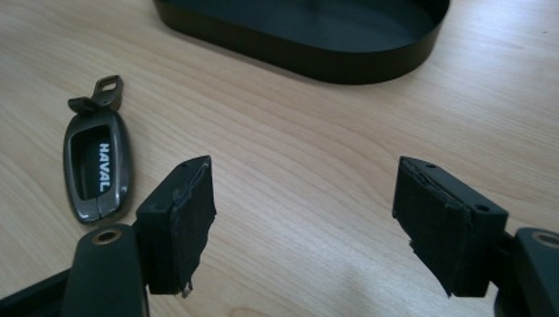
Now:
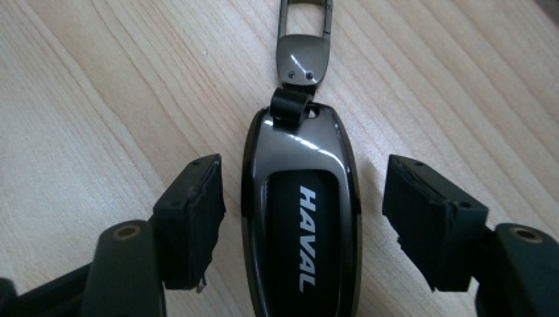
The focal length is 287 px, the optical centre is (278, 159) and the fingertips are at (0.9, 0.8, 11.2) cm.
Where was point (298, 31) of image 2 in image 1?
[107, 89]
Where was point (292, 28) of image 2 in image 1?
[105, 88]
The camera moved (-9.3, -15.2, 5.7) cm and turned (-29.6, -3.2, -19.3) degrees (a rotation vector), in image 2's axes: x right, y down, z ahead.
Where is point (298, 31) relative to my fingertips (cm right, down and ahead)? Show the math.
Match in image 1: (107, 89)
Lens distortion: small
Corrected for the turn = (107, 89) rotated by (29.6, 3.2, 19.3) degrees = (140, -183)
Disparity in y = -183 - 31 = -214 px
Pixels from centre = -183 - 159 = -342 px
Depth = (focal length * move down - pixels from centre * move ahead) / disparity = (287 * (-15.2) - (-342) * 5.7) / (-214) = (-4362.4 - (-1949.4)) / (-214) = -2413 / (-214) = 11.3 cm
Right of the camera = (x - centre x) * depth / focal length = (298 - 278) * 11.3 / 287 = 0.8 cm
Down from the camera = (y - centre y) * depth / focal length = (31 - 159) * 11.3 / 287 = -5.0 cm
Offset = (right, down, depth) - fingertips = (0.8, -5.0, 11.3) - (0.9, 0.8, 11.2) = (-0.1, -5.8, 0.1) cm
Is that point where the fingertips would close? no
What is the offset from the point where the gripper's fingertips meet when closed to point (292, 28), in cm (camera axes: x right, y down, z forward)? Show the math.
Match in image 1: (105, 88)
Lens distortion: small
Corrected for the turn = (105, 88) rotated by (29.6, 3.2, 19.3) degrees = (137, -186)
Disparity in y = -186 - 28 = -214 px
Pixels from centre = -186 - 159 = -345 px
Depth = (focal length * move down - pixels from centre * move ahead) / disparity = (287 * (-15.2) - (-345) * 5.7) / (-214) = (-4362.4 - (-1966.5)) / (-214) = -2395.9 / (-214) = 11.2 cm
Right of the camera = (x - centre x) * depth / focal length = (292 - 278) * 11.2 / 287 = 0.5 cm
Down from the camera = (y - centre y) * depth / focal length = (28 - 159) * 11.2 / 287 = -5.1 cm
Offset = (right, down, depth) - fingertips = (0.5, -5.1, 11.2) - (0.9, 0.8, 11.2) = (-0.4, -5.9, 0.0) cm
Is that point where the fingertips would close? no
